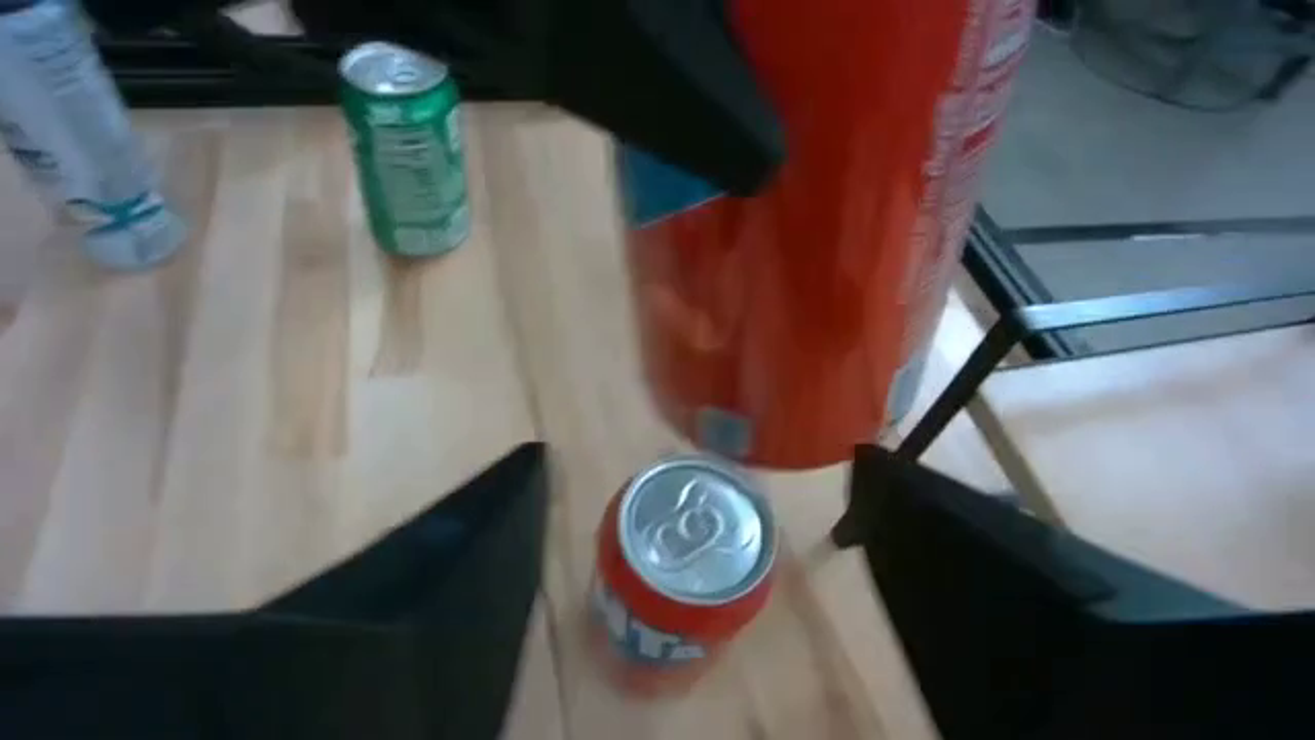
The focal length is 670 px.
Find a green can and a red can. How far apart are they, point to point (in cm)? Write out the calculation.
Green can: pixel (399, 89), depth ≈ 36.2 cm
Red can: pixel (687, 531), depth ≈ 22.6 cm
Gap in the image plane ≈ 25.4 cm
Depth gap = 36.2 - 22.6 = 13.6 cm
Straight-line distance = sqrt(gap in the image plane^2 + depth gap^2) = sqrt(25.4^2 + 13.6^2) = 28.8 cm
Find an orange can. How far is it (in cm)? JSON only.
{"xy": [792, 278], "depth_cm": 10.3}
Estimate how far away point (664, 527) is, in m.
0.226
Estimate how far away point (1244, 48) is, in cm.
266.9
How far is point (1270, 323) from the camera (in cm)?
29.6
